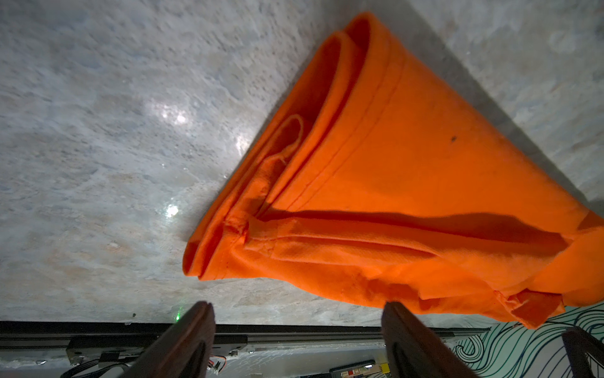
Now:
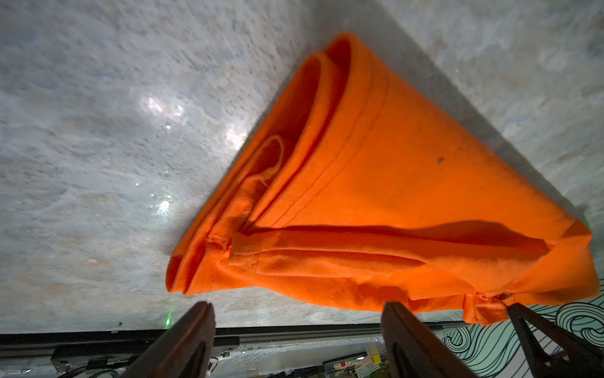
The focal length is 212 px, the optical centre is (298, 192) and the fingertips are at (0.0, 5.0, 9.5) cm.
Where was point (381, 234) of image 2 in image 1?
[394, 225]
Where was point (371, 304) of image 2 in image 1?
[382, 301]
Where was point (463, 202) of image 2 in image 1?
[475, 189]
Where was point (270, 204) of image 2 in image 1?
[287, 183]
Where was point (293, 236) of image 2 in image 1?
[308, 223]
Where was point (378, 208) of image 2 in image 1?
[391, 191]
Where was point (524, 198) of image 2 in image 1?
[537, 186]
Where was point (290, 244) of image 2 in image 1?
[304, 232]
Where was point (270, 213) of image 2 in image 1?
[287, 193]
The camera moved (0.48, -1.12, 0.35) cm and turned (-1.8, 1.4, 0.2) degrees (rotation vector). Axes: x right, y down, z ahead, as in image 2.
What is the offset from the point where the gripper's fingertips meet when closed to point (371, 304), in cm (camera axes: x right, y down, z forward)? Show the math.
Same point in image 1: (382, 301)
Lens distortion: small
Without the rotation = (382, 301) rotated by (1.8, -1.4, -0.2) degrees = (375, 291)
Disparity in y = 291 - 304 = -13 px
Pixels from centre = 291 - 192 = 99 px
Depth = (focal length * move down - pixels from centre * move ahead) / disparity = (212 * (-1.12) - 99 * 0.35) / (-13) = (-237.44 - 34.65) / (-13) = -272.09 / (-13) = 20.9 cm
Right of the camera: about 7.3 cm
Down from the camera: about 10.4 cm
Offset = (right, down, depth) - fingertips = (7.3, 10.4, 20.9) - (0.0, 5.0, 9.5) = (7.3, 5.4, 11.4) cm
Between the fingers? no
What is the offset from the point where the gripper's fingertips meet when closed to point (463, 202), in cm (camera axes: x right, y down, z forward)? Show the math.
Same point in image 1: (475, 189)
Lens distortion: small
Without the rotation = (475, 189) rotated by (1.8, -1.4, -0.2) degrees = (467, 182)
Disparity in y = 182 - 202 = -20 px
Pixels from centre = 182 - 192 = -10 px
Depth = (focal length * move down - pixels from centre * move ahead) / disparity = (212 * (-1.12) - (-10) * 0.35) / (-20) = (-237.44 - (-3.5)) / (-20) = -233.94 / (-20) = 11.7 cm
Right of the camera = (x - centre x) * depth / focal length = (463 - 298) * 11.7 / 212 = 9.1 cm
Down from the camera = (y - centre y) * depth / focal length = (202 - 192) * 11.7 / 212 = 0.6 cm
Offset = (right, down, depth) - fingertips = (9.1, 0.6, 11.7) - (0.0, 5.0, 9.5) = (9.1, -4.4, 2.2) cm
Between the fingers? no
